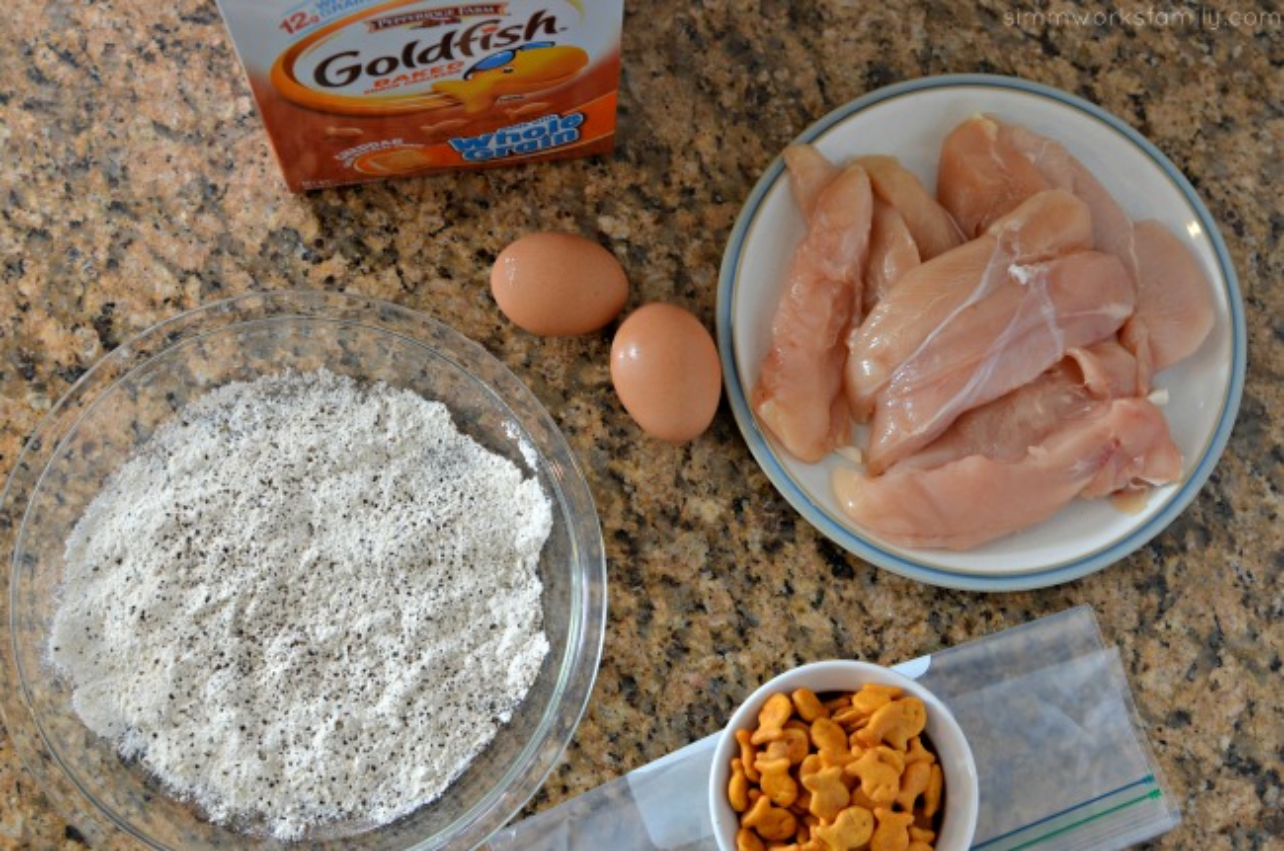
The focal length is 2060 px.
Operator: The white ceramic plate is how far from the camera, in cm?
Robot: approx. 87.3 centimetres
Operator: Width of the brown egg at (x=666, y=372) please. Give it in cm.
Robot: approx. 4.2 centimetres
Operator: Edge to edge, how wide is the white ceramic plate, in cm?
Robot: approx. 22.0 centimetres
Operator: the pile of raw chicken at (x=976, y=338), width
Give it in cm.
Robot: approx. 17.4 centimetres
Operator: Let me know the depth of the brown egg at (x=666, y=372). Give it in cm.
Robot: approx. 80.8 centimetres
